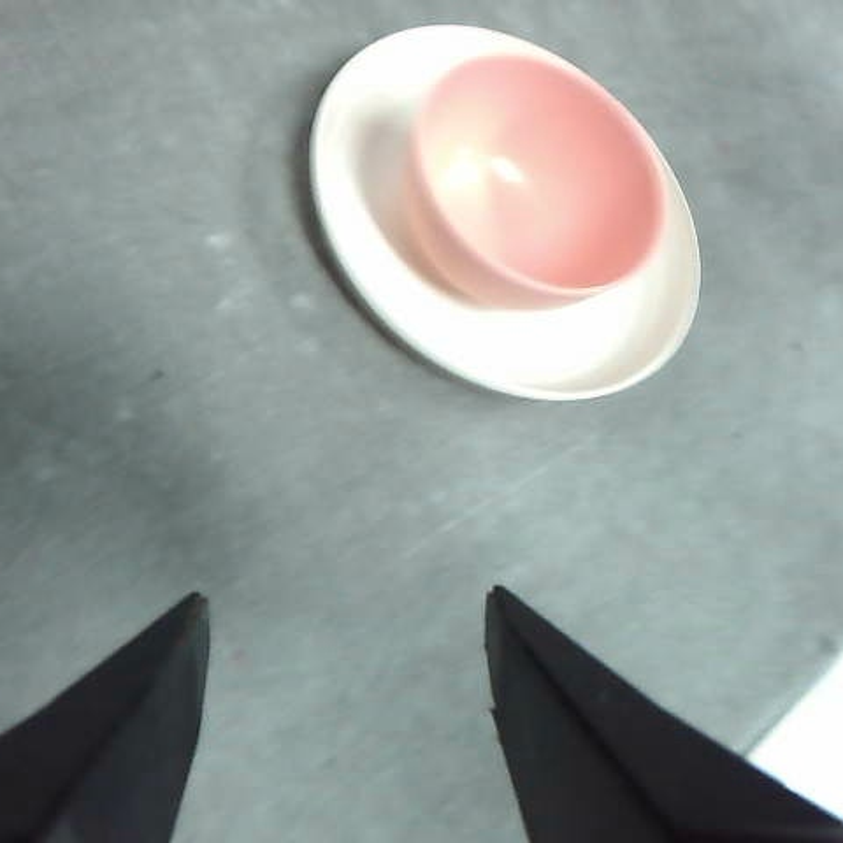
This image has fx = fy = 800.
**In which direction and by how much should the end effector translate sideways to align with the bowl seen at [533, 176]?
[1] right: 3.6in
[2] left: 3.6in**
1

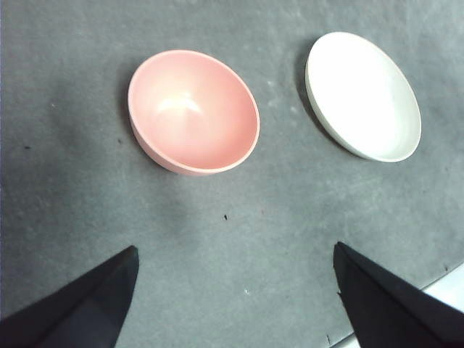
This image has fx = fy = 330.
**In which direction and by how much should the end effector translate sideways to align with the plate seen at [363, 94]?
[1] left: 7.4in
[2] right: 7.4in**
2

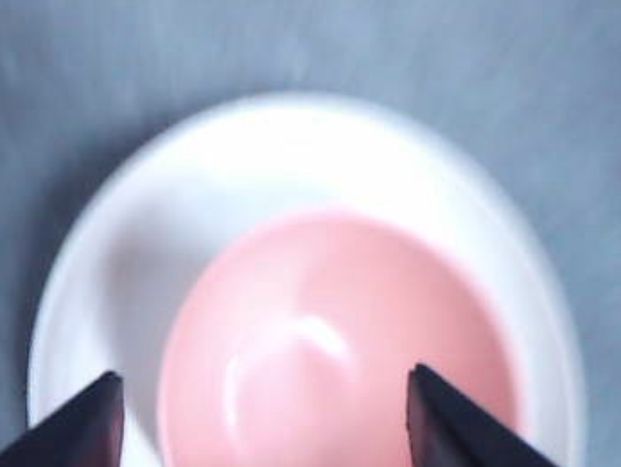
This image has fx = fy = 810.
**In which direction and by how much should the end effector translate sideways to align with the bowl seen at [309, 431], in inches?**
Right: 0.6in.

